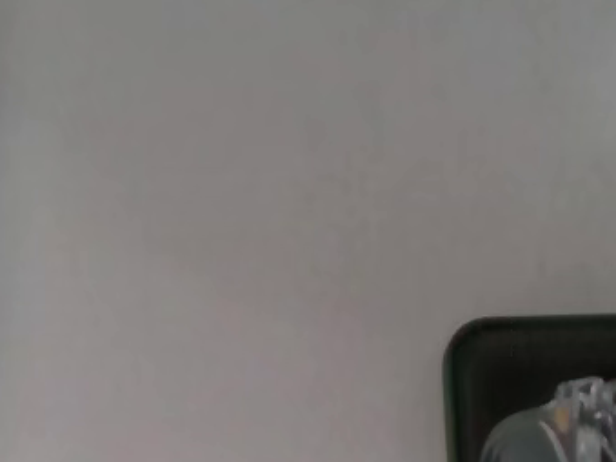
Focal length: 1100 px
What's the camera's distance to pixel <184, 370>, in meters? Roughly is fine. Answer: 0.26 meters.
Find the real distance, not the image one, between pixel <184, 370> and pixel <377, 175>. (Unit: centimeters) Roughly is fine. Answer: 7 centimeters.
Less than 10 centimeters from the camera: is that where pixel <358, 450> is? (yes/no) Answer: No.
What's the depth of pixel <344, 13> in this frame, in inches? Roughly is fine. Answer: 11 inches.
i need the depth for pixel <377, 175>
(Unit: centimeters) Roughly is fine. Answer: 27 centimeters.
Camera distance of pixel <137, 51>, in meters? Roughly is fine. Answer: 0.28 meters.
